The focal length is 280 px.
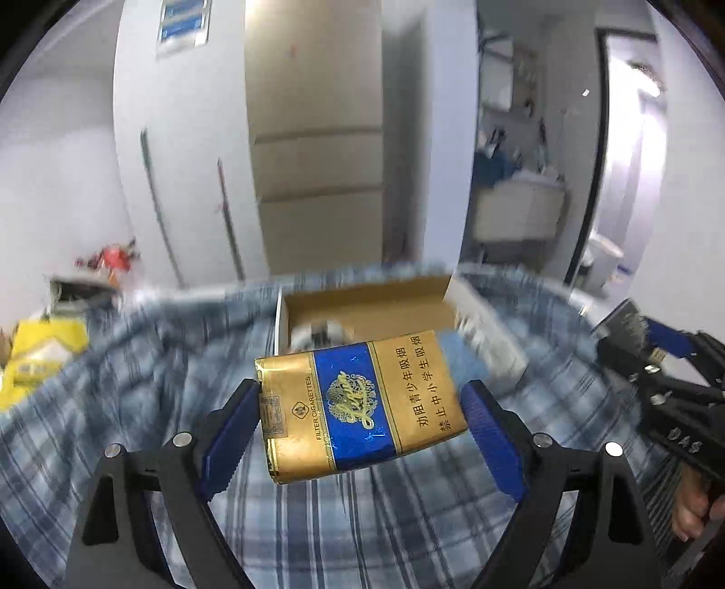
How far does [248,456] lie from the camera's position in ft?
0.672

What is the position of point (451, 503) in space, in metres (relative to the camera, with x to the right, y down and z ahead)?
(0.070, 0.156, 0.170)

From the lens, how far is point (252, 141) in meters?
0.843

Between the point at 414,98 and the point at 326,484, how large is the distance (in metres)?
1.495

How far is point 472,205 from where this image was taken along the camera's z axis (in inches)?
54.04

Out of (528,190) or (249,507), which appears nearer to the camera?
(249,507)

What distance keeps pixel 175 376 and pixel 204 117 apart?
1.494 metres

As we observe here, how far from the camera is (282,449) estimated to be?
0.305 feet

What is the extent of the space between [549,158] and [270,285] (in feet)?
7.096

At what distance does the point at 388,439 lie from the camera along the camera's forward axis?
0.100 meters

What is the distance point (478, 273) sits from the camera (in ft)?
1.282

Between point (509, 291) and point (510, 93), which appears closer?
point (509, 291)

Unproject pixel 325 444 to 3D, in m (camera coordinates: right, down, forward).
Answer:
(-0.014, 0.053, 0.096)

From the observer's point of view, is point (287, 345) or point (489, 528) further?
point (287, 345)

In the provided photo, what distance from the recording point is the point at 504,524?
5.78 inches

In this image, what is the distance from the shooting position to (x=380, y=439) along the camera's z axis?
10.0 cm

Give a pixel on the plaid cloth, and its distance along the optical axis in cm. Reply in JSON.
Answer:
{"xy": [344, 520], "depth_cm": 16.3}

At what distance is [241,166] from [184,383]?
55.40 inches
